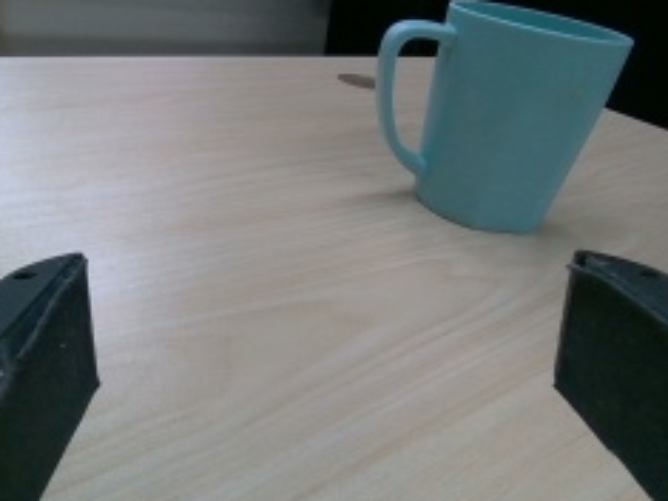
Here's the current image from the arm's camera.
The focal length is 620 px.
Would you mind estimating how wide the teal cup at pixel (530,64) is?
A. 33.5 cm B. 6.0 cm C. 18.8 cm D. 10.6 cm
D
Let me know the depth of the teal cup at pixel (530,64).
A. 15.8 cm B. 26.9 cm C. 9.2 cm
B
